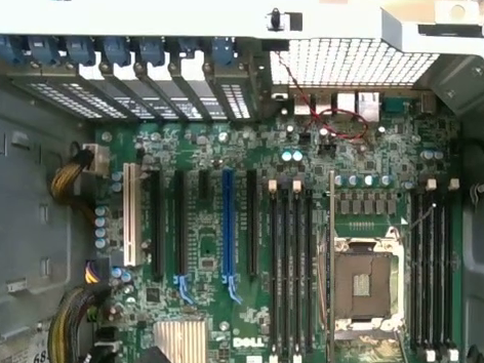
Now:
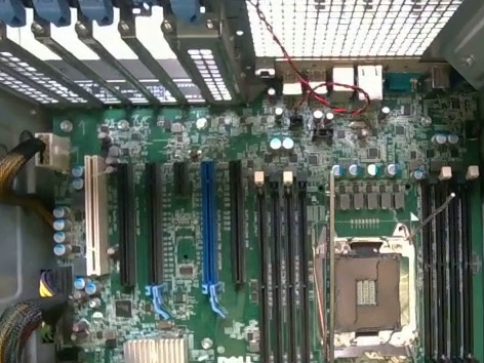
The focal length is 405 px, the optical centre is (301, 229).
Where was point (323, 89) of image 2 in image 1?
[329, 113]
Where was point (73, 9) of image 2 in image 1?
[132, 53]
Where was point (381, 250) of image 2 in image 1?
[375, 249]
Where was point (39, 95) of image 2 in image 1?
[87, 112]
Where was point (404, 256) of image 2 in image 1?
[394, 255]
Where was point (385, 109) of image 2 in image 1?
[381, 128]
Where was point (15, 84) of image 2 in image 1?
[72, 104]
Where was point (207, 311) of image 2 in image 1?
[225, 298]
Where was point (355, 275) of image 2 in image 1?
[352, 270]
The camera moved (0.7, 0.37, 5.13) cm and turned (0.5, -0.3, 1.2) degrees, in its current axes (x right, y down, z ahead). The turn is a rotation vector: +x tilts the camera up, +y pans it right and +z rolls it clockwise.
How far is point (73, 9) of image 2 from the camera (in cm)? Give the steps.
Match in image 1: (132, 53)
Lens distortion: small
Without the rotation = (132, 53) rotated by (-0.5, 0.3, -1.2) degrees = (132, 61)
Parallax in x = 132 − 73 = 59 px
Pixels from centre = 132 − 301 = -169 px
Depth = (focal length × move right − pixels from centre × move ahead) ÷ parallax = (405 × 0.7 − (-169) × 5.13) ÷ 59 = (283.5 − (-866.97)) ÷ 59 = 1150.47 ÷ 59 = 19.5 cm
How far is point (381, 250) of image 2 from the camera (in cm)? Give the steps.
Match in image 1: (375, 249)
Lens distortion: small
Without the rotation = (375, 249) rotated by (-0.5, 0.3, -1.2) degrees = (378, 251)
Parallax in x = 378 − 381 = -3 px, too small to triangulate
Depth by eye ≈ 31.1 cm
